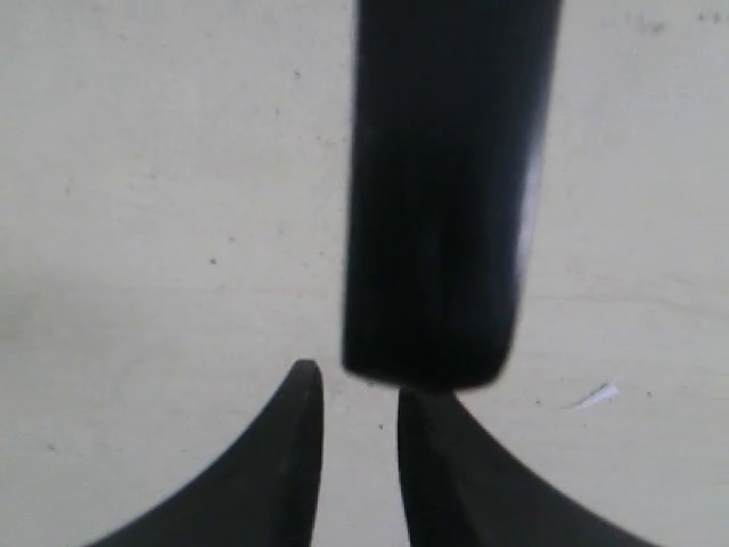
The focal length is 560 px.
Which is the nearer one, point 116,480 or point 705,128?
point 705,128

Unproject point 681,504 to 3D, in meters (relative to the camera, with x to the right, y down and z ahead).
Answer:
(0.094, 0.075, 0.167)

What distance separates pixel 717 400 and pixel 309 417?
0.434 ft

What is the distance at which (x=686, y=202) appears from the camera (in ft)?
0.51

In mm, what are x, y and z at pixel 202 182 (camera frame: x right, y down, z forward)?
(-45, -19, 159)

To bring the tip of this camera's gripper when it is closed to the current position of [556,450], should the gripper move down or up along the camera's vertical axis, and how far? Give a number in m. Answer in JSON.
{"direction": "down", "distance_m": 0.027}

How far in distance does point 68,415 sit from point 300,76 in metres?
0.12

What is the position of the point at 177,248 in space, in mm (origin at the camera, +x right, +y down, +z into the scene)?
(-53, 0, 162)

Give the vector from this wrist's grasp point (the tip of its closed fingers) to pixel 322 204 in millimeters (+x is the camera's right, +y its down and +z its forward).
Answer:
(-11, -45, 38)

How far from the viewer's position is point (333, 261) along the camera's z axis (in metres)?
0.16

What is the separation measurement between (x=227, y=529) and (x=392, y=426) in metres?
0.11

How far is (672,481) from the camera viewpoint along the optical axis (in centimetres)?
16.7

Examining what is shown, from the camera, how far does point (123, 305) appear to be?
0.17 meters

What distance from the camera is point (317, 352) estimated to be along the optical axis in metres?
0.17

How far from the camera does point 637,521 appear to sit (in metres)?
0.17

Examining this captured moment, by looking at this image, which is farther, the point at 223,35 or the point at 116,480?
the point at 116,480

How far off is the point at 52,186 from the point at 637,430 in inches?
7.15

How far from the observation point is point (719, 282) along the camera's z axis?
158 mm

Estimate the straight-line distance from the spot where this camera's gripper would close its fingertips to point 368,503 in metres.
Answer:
0.07

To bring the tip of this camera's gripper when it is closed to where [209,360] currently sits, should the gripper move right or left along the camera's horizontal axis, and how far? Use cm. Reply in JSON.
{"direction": "left", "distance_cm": 4.5}

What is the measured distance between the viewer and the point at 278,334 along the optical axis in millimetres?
165

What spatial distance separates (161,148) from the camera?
0.517ft

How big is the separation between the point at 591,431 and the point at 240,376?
10.4 cm

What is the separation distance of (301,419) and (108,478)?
11.5 cm
